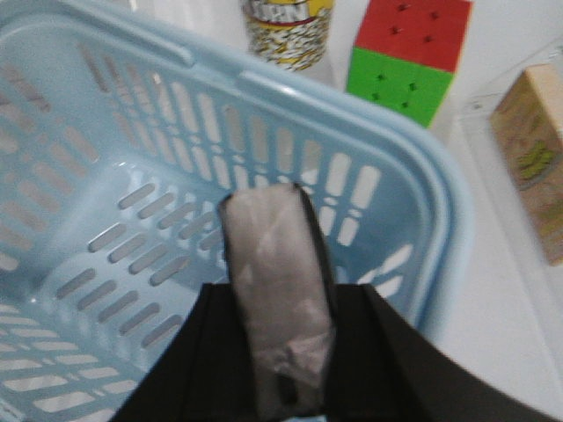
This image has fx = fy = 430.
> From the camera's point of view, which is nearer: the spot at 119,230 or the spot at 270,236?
The spot at 270,236
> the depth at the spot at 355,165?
26.0 centimetres
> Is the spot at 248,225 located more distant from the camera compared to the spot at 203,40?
Nope
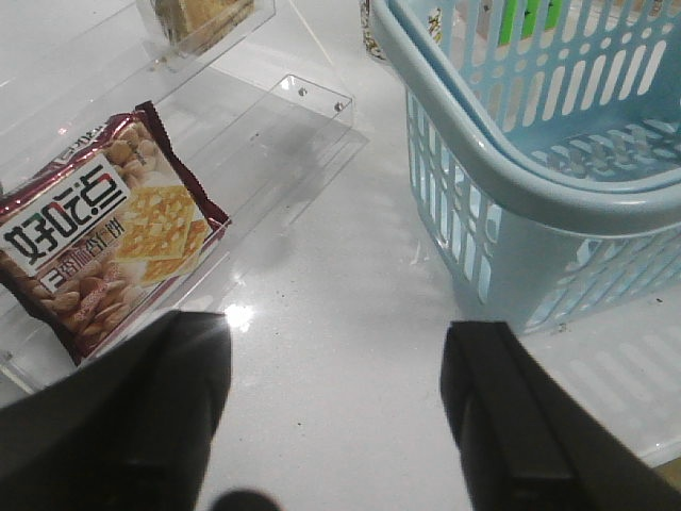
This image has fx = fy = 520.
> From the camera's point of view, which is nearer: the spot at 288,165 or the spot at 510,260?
The spot at 510,260
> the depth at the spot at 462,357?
9.9 centimetres
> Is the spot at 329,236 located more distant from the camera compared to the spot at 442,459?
Yep
